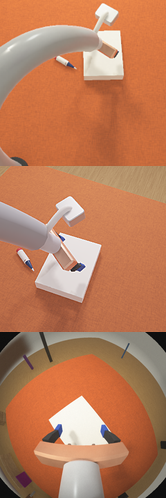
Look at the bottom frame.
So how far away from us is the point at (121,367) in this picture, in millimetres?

The point at (121,367) sits 1223 millimetres from the camera.

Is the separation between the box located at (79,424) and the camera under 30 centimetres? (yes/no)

Yes.

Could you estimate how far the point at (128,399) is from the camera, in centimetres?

Looking through the camera, the point at (128,399) is about 25.2 centimetres away.

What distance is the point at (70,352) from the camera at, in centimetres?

From the lens, the point at (70,352) is about 132.6 centimetres away.

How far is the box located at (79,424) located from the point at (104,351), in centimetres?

Straight-line distance, the box located at (79,424) to the point at (104,351): 280.8 centimetres.

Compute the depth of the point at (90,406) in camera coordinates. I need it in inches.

The camera sees the point at (90,406) at a depth of 7.8 inches.

